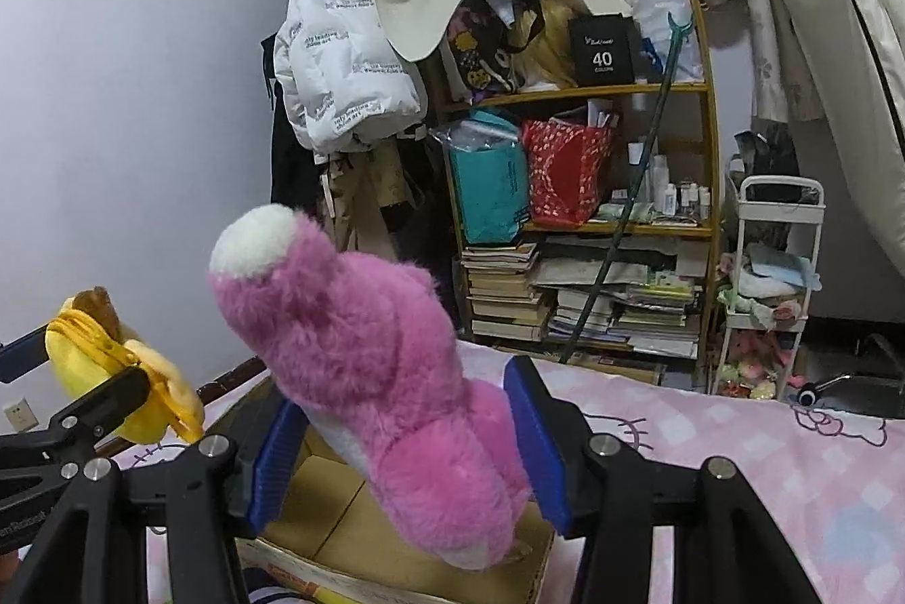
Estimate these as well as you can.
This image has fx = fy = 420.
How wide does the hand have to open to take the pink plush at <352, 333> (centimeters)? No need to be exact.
approx. 4 cm

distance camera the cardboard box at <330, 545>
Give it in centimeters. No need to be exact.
approx. 27 cm

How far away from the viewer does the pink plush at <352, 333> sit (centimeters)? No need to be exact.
approx. 9 cm

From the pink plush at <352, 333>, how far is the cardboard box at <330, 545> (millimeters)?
approx. 284 mm

